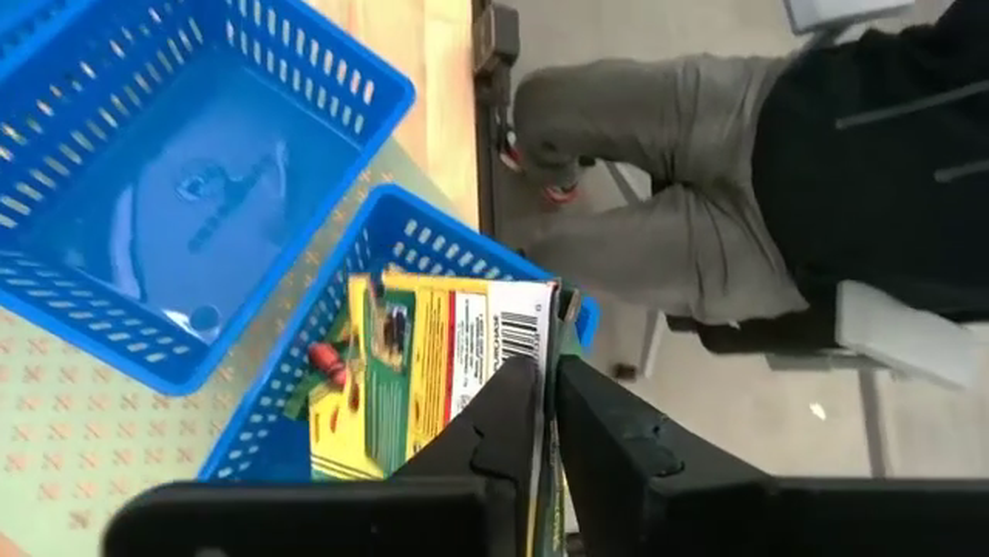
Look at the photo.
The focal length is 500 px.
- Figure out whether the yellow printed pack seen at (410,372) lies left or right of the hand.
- left
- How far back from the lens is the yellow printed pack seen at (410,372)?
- around 143 millimetres
